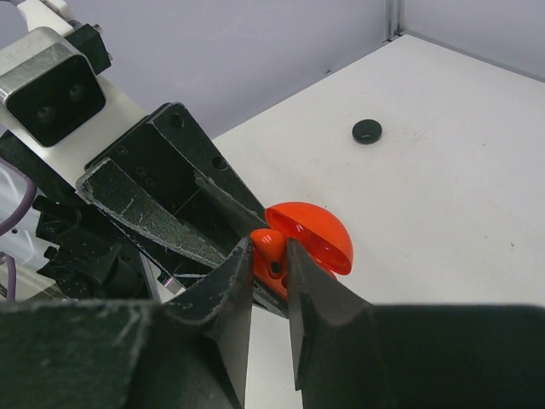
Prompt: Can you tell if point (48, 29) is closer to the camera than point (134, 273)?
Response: Yes

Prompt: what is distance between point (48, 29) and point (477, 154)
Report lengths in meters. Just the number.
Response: 0.527

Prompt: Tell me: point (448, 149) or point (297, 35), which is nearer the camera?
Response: point (448, 149)

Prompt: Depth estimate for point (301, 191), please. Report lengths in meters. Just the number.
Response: 0.524

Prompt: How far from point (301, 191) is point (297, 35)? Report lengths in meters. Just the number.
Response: 0.392

